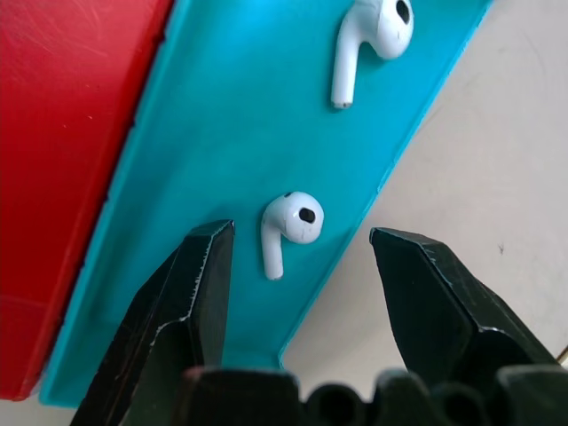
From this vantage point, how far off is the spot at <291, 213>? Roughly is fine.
10 cm.
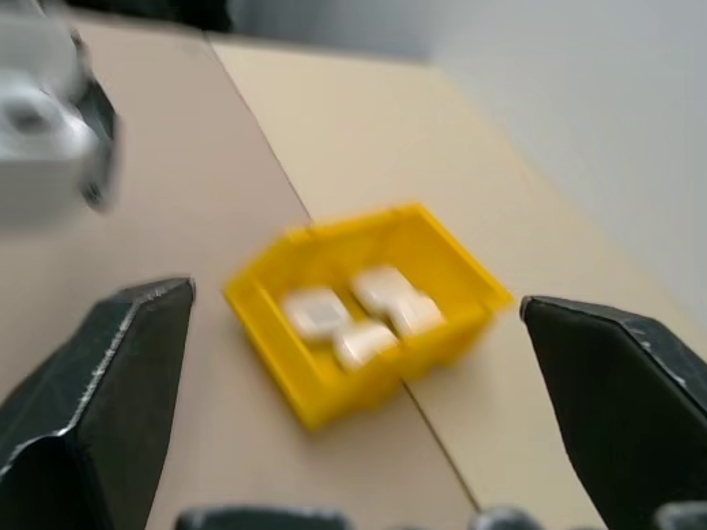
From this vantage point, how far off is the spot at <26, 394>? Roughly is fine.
6 cm.
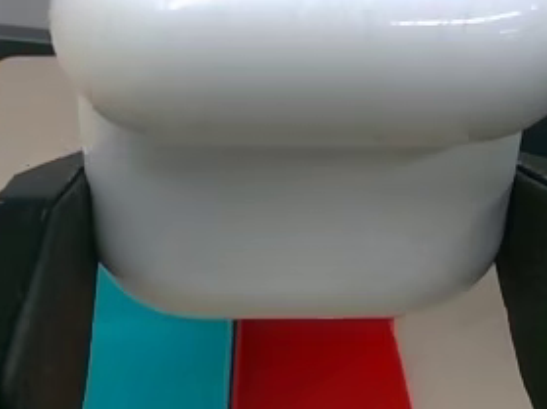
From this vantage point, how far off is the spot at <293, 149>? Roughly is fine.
8 cm.
